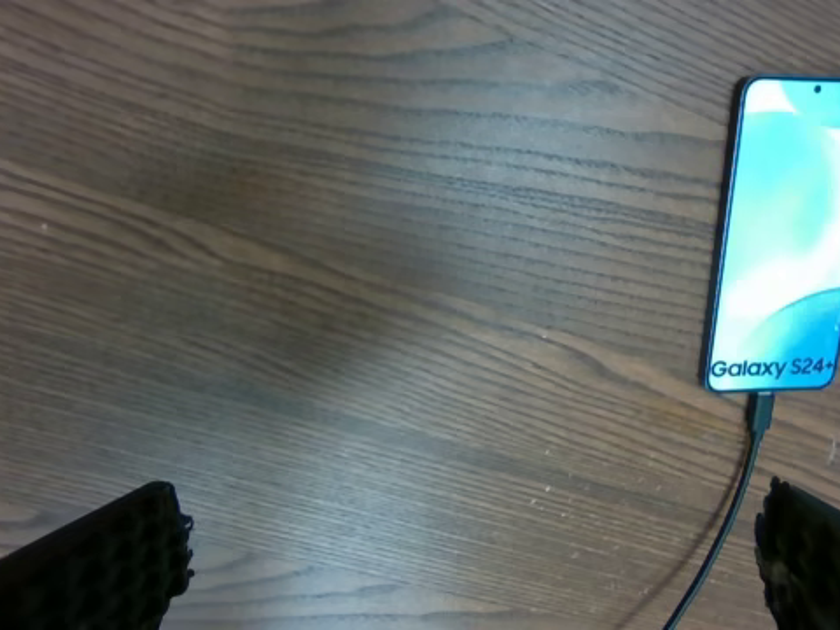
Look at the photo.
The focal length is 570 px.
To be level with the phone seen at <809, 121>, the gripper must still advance 21.3 centimetres.
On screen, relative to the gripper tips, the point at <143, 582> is lower.
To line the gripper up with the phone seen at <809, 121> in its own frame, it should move 16.8 centimetres right and 3.7 centimetres up.
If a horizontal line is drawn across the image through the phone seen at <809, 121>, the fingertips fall below it.
